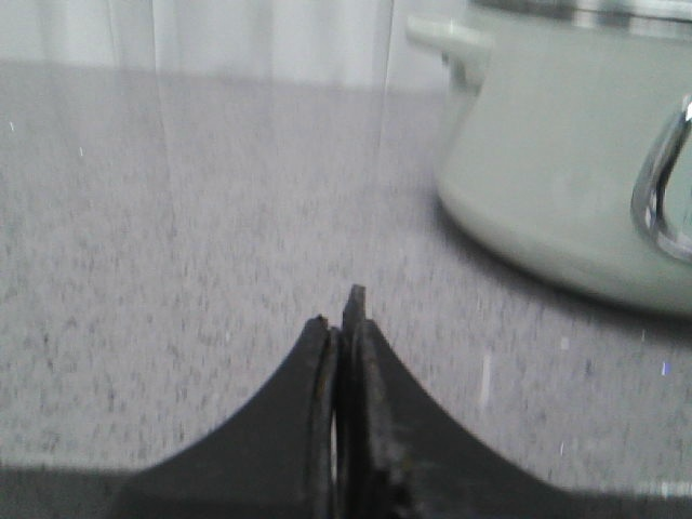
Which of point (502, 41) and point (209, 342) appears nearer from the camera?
point (209, 342)

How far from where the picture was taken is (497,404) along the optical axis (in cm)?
21.2

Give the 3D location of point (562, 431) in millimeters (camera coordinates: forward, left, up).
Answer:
(202, -82, -74)

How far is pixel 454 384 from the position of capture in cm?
22.1

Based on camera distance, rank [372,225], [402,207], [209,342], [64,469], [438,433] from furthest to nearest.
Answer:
1. [402,207]
2. [372,225]
3. [209,342]
4. [64,469]
5. [438,433]

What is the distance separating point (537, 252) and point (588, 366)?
0.201 feet

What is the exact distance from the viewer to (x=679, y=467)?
19.0cm

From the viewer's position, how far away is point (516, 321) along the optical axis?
0.873 ft

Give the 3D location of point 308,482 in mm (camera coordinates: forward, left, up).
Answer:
(61, 4, -28)

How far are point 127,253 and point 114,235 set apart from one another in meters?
0.026

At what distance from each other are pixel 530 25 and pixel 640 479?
0.197m

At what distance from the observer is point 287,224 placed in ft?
1.146

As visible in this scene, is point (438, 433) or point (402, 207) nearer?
point (438, 433)

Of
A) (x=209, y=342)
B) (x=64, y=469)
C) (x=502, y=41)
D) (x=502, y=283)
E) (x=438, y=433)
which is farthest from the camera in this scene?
(x=502, y=283)

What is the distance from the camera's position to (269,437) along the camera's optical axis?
7.0 cm

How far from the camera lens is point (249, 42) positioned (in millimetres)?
729

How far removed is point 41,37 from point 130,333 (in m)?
0.667

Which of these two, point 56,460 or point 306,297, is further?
point 306,297

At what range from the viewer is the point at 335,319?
25.7 centimetres

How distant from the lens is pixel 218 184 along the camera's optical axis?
0.402 meters

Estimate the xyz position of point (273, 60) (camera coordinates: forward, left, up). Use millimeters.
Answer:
(741, 103, 244)

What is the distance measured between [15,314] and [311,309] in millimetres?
135

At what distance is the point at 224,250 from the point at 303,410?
0.789ft
